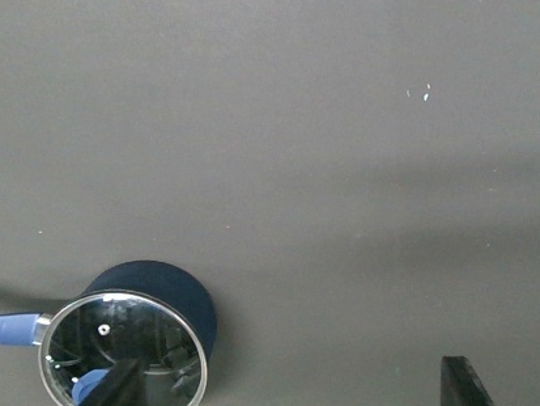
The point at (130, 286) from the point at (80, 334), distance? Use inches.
2.8
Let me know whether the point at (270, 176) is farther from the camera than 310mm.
yes
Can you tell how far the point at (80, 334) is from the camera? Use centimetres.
54.6
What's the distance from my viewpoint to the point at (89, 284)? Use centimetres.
61.3
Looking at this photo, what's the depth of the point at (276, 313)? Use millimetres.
601
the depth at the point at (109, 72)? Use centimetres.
53.4
